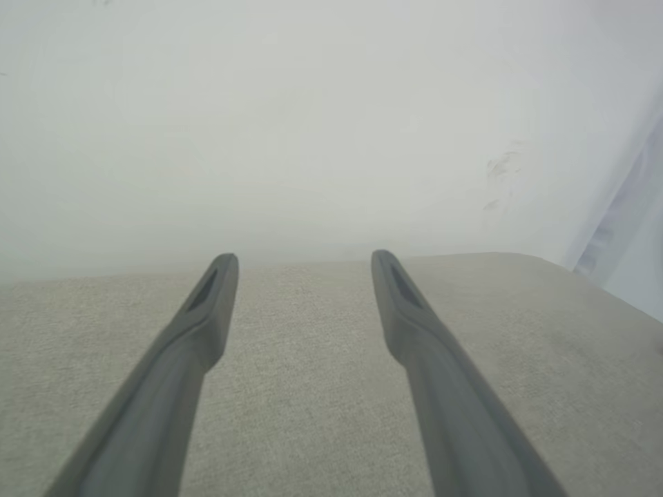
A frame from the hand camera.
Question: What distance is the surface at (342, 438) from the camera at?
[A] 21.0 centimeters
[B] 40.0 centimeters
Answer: A

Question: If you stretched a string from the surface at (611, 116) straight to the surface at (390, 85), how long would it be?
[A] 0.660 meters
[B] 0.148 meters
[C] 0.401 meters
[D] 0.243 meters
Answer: A

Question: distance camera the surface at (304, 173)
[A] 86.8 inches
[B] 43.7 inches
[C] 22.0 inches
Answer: C

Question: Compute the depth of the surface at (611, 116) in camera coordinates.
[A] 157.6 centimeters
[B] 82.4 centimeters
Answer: B

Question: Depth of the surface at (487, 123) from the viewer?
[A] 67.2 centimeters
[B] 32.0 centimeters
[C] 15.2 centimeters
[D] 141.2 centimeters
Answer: A

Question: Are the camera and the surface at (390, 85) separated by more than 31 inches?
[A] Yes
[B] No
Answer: B

